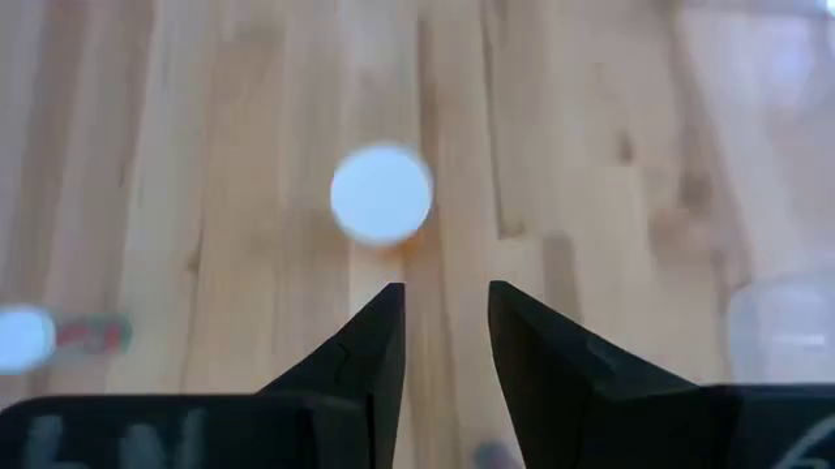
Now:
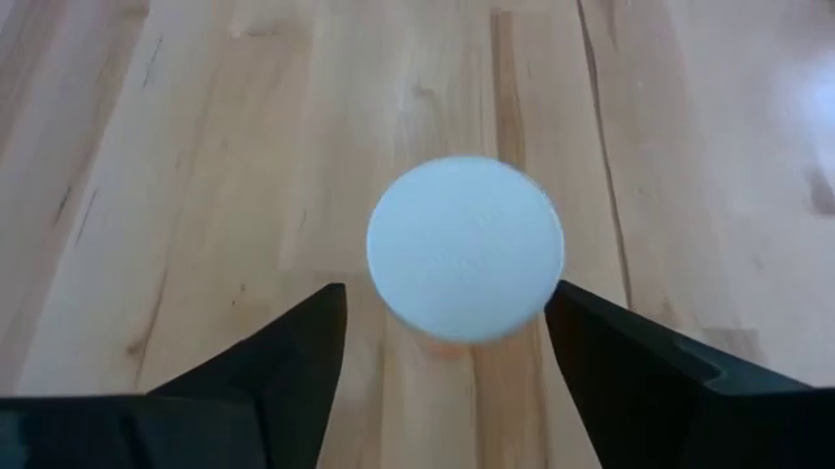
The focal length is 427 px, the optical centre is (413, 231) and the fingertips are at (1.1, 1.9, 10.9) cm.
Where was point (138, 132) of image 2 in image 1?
[166, 121]
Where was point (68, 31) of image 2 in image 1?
[95, 38]
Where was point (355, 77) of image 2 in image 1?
[319, 70]
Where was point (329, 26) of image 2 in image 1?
[297, 28]
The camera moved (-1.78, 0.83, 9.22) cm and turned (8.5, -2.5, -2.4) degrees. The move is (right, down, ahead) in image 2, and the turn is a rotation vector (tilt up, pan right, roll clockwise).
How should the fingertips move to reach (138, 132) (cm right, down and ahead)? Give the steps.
Match in image 1: (166, 121)
Lens distortion: small
Without the rotation = (166, 121) rotated by (-8.5, 2.5, 2.4) degrees = (200, 179)
Shift in x = 200 - 138 = 62 px
Pixels from centre = 200 - 413 = -213 px
Depth = (focal length * move right - pixels from centre * move ahead) / shift = (427 * (-1.78) - (-213) * 9.22) / 62 = (-760.06 - (-1963.86)) / 62 = 1203.8 / 62 = 19.4 cm
Right of the camera = (x - centre x) * depth / focal length = (138 - 413) * 19.4 / 427 = -12.5 cm
Down from the camera = (y - centre y) * depth / focal length = (132 - 231) * 19.4 / 427 = -4.5 cm
Offset = (right, down, depth) - fingertips = (-12.5, -4.5, 19.4) - (1.1, 1.9, 10.9) = (-13.6, -6.4, 8.5) cm
Between the fingers? no
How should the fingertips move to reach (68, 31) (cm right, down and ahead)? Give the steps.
Match in image 1: (95, 38)
Lens distortion: small
Without the rotation = (95, 38) rotated by (-8.5, 2.5, 2.4) degrees = (145, 103)
Shift in x = 145 - 68 = 77 px
Pixels from centre = 145 - 413 = -268 px
Depth = (focal length * move right - pixels from centre * move ahead) / shift = (427 * (-1.78) - (-268) * 9.22) / 77 = (-760.06 - (-2470.96)) / 77 = 1710.9 / 77 = 22.2 cm
Right of the camera ≈ -18.2 cm
Down from the camera ≈ -10.5 cm
Offset = (right, down, depth) - fingertips = (-18.2, -10.5, 22.2) - (1.1, 1.9, 10.9) = (-19.3, -12.4, 11.3) cm
Between the fingers? no
